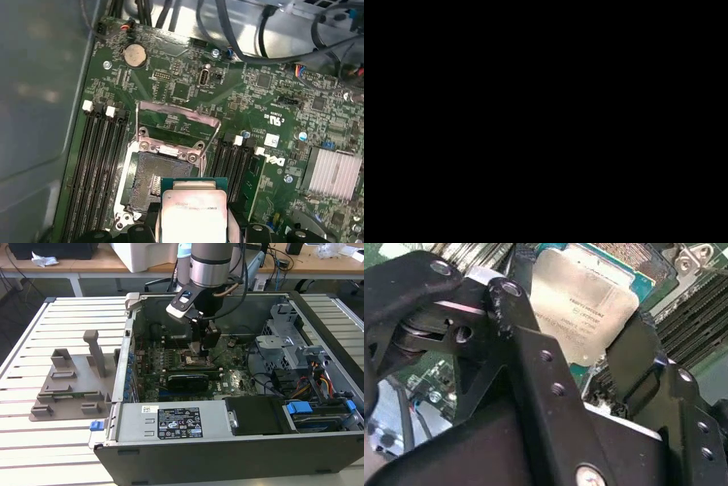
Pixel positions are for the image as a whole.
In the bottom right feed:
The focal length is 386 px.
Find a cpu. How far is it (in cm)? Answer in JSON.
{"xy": [583, 314], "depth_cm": 14.9}
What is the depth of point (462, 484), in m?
0.060
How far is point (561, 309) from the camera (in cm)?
14.8
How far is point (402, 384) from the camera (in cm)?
25.1
